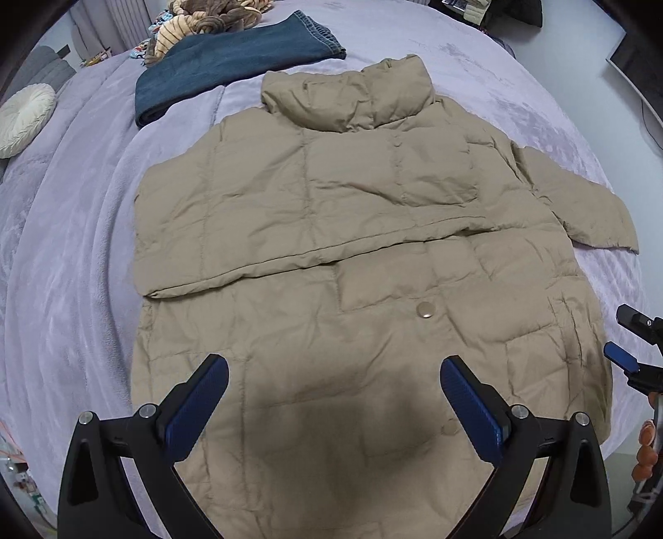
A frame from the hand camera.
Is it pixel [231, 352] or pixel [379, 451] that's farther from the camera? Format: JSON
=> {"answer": "pixel [231, 352]"}
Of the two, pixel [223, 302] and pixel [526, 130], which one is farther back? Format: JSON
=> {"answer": "pixel [526, 130]"}
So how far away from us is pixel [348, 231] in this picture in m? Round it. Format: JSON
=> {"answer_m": 0.22}
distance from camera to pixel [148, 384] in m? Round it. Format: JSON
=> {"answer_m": 0.17}
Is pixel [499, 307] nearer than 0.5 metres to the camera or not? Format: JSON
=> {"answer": true}
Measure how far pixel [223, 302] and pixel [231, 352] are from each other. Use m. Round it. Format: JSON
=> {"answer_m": 0.04}
